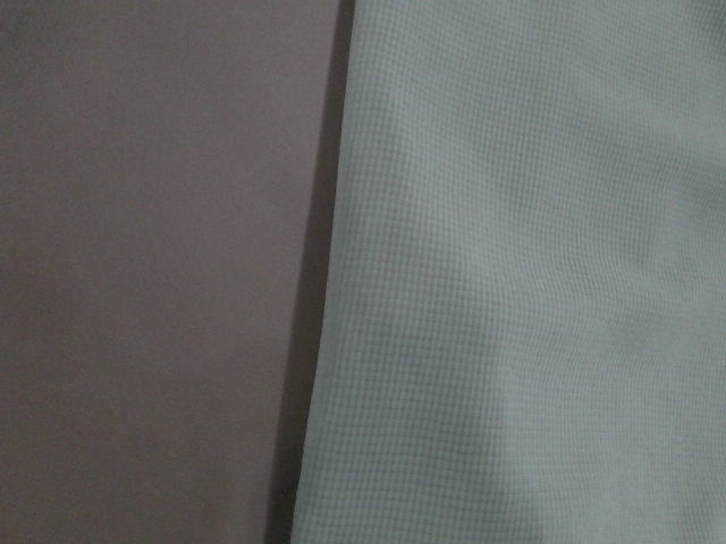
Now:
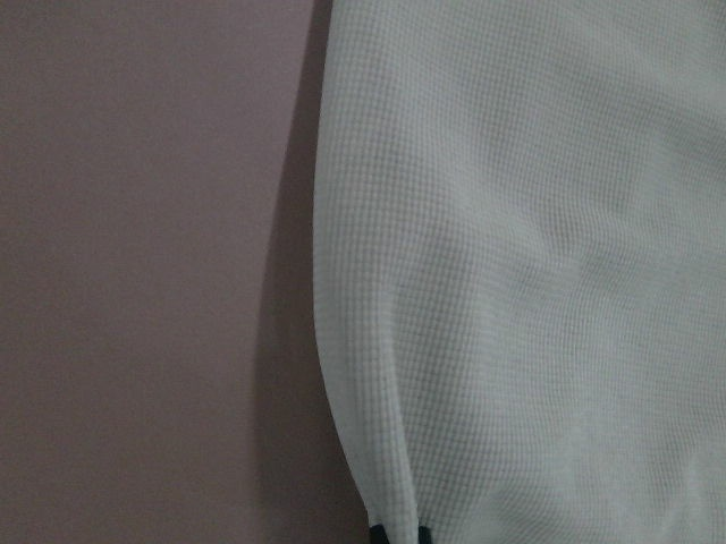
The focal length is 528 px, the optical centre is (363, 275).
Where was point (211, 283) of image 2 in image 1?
[237, 366]
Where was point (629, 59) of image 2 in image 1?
[642, 114]
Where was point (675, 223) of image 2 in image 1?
[697, 275]
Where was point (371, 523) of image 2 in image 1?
out of view
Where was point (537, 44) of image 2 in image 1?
[551, 106]
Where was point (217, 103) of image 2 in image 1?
[238, 186]
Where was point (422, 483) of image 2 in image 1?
out of view
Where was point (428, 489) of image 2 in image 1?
out of view
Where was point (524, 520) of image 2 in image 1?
out of view
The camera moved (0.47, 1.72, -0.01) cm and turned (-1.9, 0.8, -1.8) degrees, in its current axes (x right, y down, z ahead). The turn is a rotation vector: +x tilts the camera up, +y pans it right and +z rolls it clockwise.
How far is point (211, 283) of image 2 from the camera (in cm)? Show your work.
In image 1: (237, 366)
Lens distortion: small
With the camera's turn undone = (237, 366) rotated by (1.9, -0.8, 1.8) degrees = (227, 344)
Disparity in y = 344 − 283 = 61 px
Pixels from centre = 344 − 275 = 69 px
Depth = (focal length × move down − pixels from centre × move ahead) / disparity = (528 × 1.72 − 69 × (-0.01)) / 61 = (908.16 − (-0.69)) / 61 = 908.85 / 61 = 14.9 cm
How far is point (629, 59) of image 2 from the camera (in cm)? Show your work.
In image 1: (642, 114)
Lens distortion: small
With the camera's turn undone = (642, 114) rotated by (1.9, -0.8, 1.8) degrees = (641, 105)
Disparity in y = 105 − 59 = 46 px
Pixels from centre = 105 − 275 = -170 px
Depth = (focal length × move down − pixels from centre × move ahead) / disparity = (528 × 1.72 − (-170) × (-0.01)) / 46 = (908.16 − 1.7) / 46 = 906.46 / 46 = 19.7 cm
